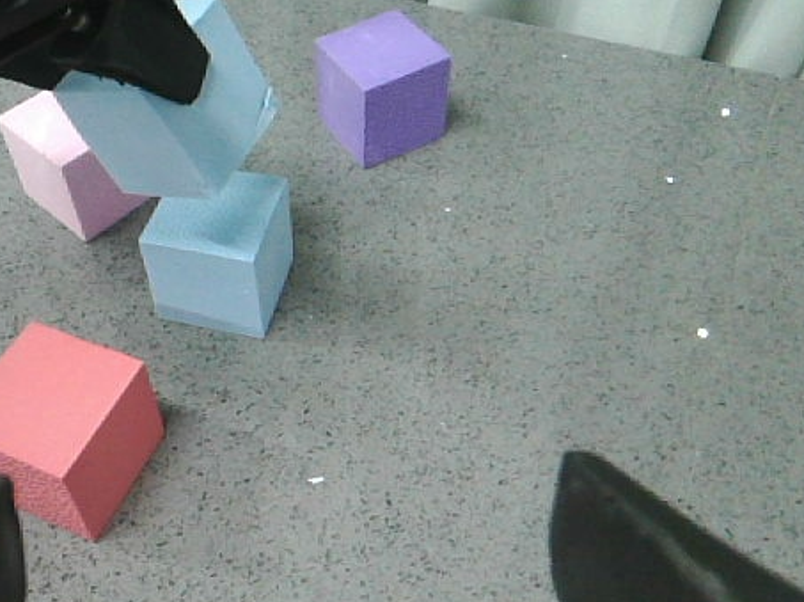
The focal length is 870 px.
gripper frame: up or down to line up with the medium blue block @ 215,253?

Down

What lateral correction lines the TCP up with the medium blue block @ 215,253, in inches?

Left 1.4 in

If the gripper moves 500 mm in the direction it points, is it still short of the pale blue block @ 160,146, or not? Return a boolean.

False

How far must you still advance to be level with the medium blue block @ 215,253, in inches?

About 11.6 in

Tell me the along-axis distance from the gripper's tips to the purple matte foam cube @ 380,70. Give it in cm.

About 41.7 cm

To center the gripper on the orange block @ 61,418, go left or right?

Left

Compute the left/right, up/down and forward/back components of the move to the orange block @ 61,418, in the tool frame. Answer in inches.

Left 3.7 in, down 4.1 in, forward 8.7 in

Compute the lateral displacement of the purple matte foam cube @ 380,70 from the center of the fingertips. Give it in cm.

Right 5.2 cm

